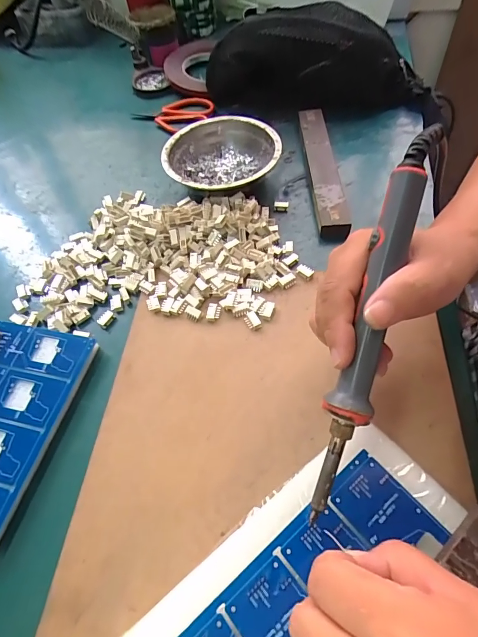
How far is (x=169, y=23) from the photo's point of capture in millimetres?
554

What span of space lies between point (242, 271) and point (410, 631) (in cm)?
27.0

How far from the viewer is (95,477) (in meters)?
0.265

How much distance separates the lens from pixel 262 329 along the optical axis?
32.6cm

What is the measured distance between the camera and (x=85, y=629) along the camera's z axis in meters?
0.221

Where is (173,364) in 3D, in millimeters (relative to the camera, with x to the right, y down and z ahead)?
(-55, 38, 312)

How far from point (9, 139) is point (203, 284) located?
0.373m

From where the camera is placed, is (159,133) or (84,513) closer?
(84,513)

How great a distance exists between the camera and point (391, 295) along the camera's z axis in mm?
185

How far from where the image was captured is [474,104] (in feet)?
2.173

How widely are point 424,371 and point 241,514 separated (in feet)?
0.567

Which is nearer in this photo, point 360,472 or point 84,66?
point 360,472

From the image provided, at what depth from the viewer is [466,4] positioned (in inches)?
22.39

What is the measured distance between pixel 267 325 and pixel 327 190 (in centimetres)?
16.9

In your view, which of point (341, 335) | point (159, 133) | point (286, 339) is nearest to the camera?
point (341, 335)

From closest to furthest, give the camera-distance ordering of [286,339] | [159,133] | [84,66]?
[286,339]
[159,133]
[84,66]

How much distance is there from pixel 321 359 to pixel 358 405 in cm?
10.8

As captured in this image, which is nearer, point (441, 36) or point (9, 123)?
point (9, 123)

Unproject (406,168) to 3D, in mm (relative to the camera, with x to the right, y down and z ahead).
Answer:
(85, -76, 191)

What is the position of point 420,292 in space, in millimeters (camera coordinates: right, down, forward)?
(88, -12, 182)

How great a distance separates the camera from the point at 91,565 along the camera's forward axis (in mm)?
237

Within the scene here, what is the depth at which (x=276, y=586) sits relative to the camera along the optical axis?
20.6 cm

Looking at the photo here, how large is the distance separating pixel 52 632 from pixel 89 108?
567 mm
